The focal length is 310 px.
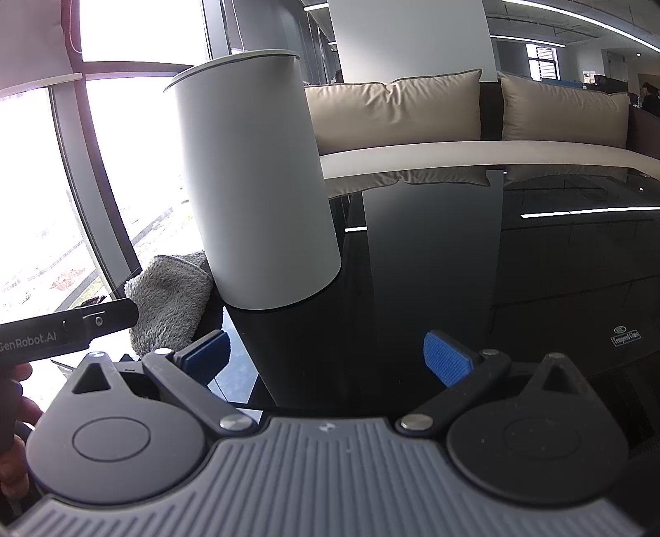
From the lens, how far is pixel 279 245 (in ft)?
1.128

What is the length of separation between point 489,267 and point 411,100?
1.204m

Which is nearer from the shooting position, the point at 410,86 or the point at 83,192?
the point at 83,192

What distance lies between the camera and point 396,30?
1613 millimetres

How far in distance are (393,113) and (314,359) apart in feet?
4.319

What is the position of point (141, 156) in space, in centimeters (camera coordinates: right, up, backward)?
(-101.2, 56.8, -131.8)

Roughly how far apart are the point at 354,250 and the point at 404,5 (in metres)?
2.108

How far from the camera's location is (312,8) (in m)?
4.581

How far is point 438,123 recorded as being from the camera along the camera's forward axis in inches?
50.72

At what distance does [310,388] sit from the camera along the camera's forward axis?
0.837ft

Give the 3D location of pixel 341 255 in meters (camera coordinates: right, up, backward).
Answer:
(0.013, 0.012, -0.457)

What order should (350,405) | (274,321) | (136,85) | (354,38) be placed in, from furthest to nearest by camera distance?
(354,38) → (136,85) → (274,321) → (350,405)

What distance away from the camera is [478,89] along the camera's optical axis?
1234mm

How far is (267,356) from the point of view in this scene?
301 mm

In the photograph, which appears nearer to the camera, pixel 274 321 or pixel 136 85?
pixel 274 321

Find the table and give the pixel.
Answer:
(626, 337)

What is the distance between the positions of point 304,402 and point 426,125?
138.8cm

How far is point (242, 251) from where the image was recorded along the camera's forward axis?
34.2 centimetres
